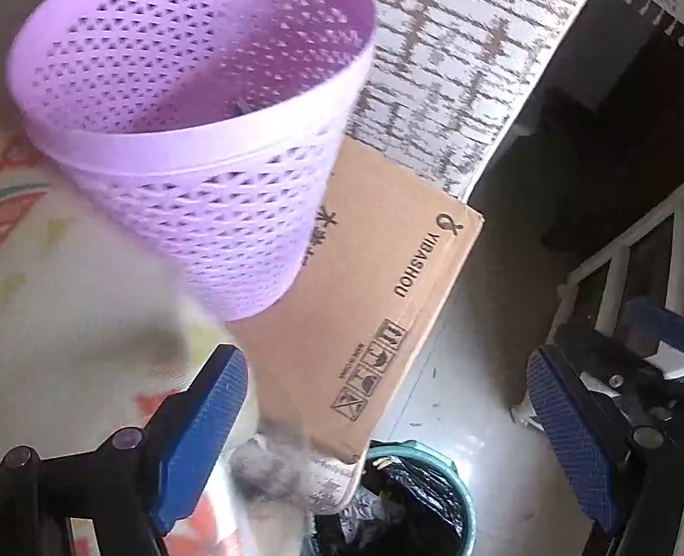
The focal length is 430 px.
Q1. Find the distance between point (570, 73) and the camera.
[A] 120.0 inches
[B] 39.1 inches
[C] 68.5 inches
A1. B

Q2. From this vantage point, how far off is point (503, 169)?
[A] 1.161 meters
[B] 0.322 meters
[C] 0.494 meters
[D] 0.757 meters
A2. A

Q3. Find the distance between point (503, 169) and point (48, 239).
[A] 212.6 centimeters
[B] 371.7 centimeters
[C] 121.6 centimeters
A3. C

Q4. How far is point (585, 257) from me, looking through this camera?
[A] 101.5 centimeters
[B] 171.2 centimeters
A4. A

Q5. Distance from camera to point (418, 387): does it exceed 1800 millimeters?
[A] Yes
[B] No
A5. B

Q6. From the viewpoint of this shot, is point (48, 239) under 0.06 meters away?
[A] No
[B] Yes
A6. A

